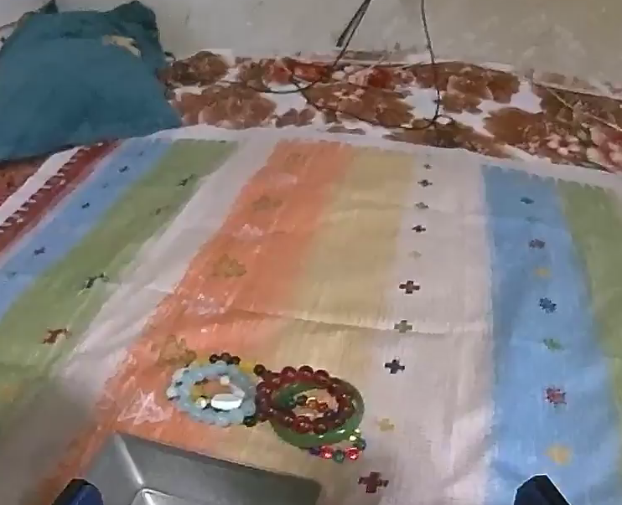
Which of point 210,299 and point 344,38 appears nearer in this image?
point 210,299

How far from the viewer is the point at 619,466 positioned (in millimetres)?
315

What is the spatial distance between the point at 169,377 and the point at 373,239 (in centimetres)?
27.9

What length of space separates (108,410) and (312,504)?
199 millimetres

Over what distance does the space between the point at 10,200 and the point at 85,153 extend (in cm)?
16.2

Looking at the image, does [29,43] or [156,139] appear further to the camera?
[29,43]

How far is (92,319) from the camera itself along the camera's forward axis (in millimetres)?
474

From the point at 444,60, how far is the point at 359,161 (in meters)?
0.43

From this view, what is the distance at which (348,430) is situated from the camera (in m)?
0.36

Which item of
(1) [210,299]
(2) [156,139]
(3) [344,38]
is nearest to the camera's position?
(1) [210,299]

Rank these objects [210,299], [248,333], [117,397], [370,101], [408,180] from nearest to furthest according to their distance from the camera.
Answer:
1. [117,397]
2. [248,333]
3. [210,299]
4. [408,180]
5. [370,101]

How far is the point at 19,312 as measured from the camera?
0.49m

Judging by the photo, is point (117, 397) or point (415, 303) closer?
point (117, 397)

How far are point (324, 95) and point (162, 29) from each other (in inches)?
20.03

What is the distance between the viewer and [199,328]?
45.7 centimetres

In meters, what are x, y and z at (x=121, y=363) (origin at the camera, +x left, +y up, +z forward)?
(0.166, -0.092, 0.420)

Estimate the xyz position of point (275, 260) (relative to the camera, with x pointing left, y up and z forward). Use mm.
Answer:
(38, -9, 546)

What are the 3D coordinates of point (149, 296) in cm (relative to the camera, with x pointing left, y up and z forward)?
(16.2, -4.0, 50.1)

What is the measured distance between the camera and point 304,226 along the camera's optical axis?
0.60m

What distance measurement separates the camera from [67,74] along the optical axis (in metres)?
0.86

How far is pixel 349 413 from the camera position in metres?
0.37

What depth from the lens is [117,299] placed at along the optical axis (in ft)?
1.64

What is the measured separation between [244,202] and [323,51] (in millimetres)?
592
